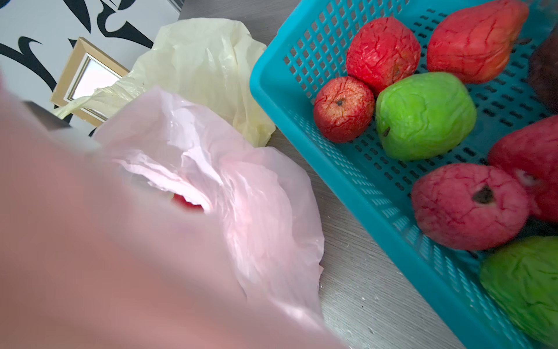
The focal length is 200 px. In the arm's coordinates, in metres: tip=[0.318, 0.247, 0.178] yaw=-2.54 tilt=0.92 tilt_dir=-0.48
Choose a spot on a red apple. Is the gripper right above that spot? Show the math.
Red apple: pixel (343, 106)
Spot straight below the gripper: (346, 262)
Error right in the picture ~ 0.028 m
Error up in the picture ~ 0.145 m
Picture right, in the arm's axes = (cos(yaw), sin(yaw)) = (cos(-2.54), sin(-2.54)) = (-0.824, -0.566)
Picture up, in the arm's axes = (-sin(yaw), cos(yaw)) = (0.566, -0.824)
Move = error right * picture right + error up * picture up = 0.028 * (-0.824, -0.566) + 0.145 * (0.566, -0.824) = (0.059, -0.135) m
New position = tip + move = (0.318, 0.247) + (0.059, -0.135) = (0.377, 0.112) m
Distance to move = sqrt(0.059**2 + (-0.135)**2) = 0.147 m
Lined up (within 0.02 m)? 0.147 >= 0.02, so no
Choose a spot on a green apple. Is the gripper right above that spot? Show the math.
Green apple: pixel (425, 108)
Spot straight below the gripper: (346, 262)
Error right in the picture ~ 0.088 m
Error up in the picture ~ 0.112 m
Picture right, in the arm's axes = (cos(yaw), sin(yaw)) = (cos(-2.54), sin(-2.54)) = (-0.824, -0.566)
Picture up, in the arm's axes = (-sin(yaw), cos(yaw)) = (0.566, -0.824)
Move = error right * picture right + error up * picture up = 0.088 * (-0.824, -0.566) + 0.112 * (0.566, -0.824) = (-0.009, -0.142) m
New position = tip + move = (0.318, 0.247) + (-0.009, -0.142) = (0.309, 0.105) m
Distance to move = sqrt((-0.009)**2 + (-0.142)**2) = 0.142 m
Lined up (within 0.02 m)? 0.142 >= 0.02, so no
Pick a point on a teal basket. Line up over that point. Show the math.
Teal basket: pixel (375, 172)
Spot straight below the gripper: (346, 262)
Error right in the picture ~ 0.043 m
Error up in the picture ~ 0.091 m
Picture right, in the arm's axes = (cos(yaw), sin(yaw)) = (cos(-2.54), sin(-2.54)) = (-0.824, -0.566)
Picture up, in the arm's axes = (-sin(yaw), cos(yaw)) = (0.566, -0.824)
Move = error right * picture right + error up * picture up = 0.043 * (-0.824, -0.566) + 0.091 * (0.566, -0.824) = (0.016, -0.099) m
New position = tip + move = (0.318, 0.247) + (0.016, -0.099) = (0.334, 0.148) m
Distance to move = sqrt(0.016**2 + (-0.099)**2) = 0.100 m
Lined up before the move (within 0.02 m)? 0.100 >= 0.02, so no
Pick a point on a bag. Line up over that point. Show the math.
Bag: pixel (200, 60)
Spot straight below the gripper: (346, 262)
Error right in the picture ~ -0.155 m
Error up in the picture ~ 0.260 m
Picture right, in the arm's axes = (cos(yaw), sin(yaw)) = (cos(-2.54), sin(-2.54)) = (-0.824, -0.566)
Picture up, in the arm's axes = (-sin(yaw), cos(yaw)) = (0.566, -0.824)
Move = error right * picture right + error up * picture up = -0.155 * (-0.824, -0.566) + 0.260 * (0.566, -0.824) = (0.275, -0.127) m
New position = tip + move = (0.318, 0.247) + (0.275, -0.127) = (0.593, 0.120) m
Distance to move = sqrt(0.275**2 + (-0.127)**2) = 0.303 m
Lined up before the move (within 0.02 m)? 0.303 >= 0.02, so no
